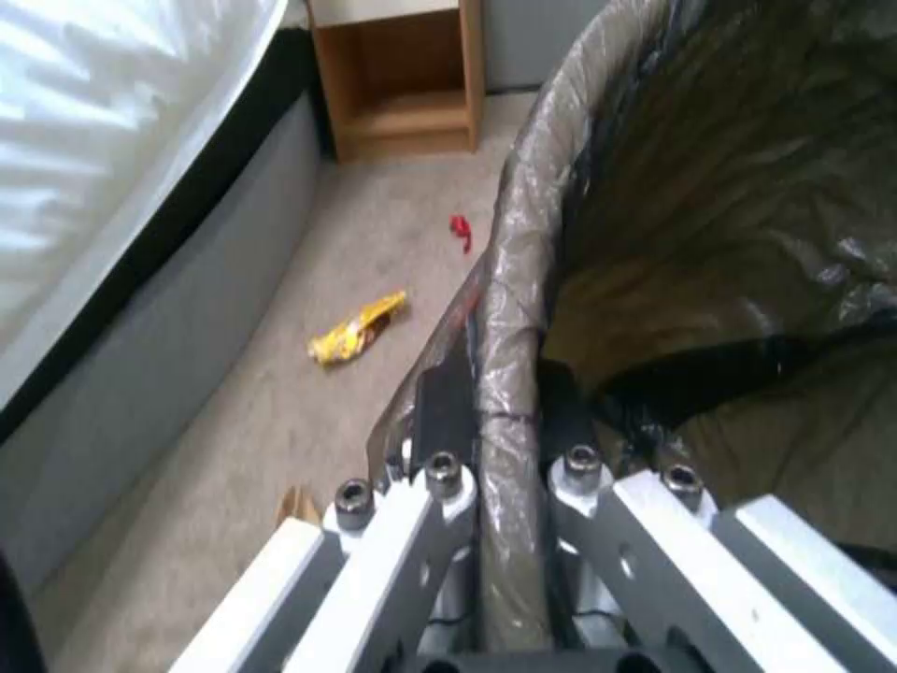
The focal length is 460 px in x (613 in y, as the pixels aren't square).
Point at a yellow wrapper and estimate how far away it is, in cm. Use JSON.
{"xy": [360, 327], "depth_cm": 83.1}
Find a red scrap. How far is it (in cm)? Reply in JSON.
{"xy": [460, 233], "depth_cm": 100.0}
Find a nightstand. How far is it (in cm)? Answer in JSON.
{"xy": [403, 85], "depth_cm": 140.8}
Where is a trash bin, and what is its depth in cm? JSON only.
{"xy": [524, 243], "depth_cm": 11.9}
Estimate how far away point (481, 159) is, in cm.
119.4
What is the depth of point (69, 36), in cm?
47.6
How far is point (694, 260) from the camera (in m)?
0.213
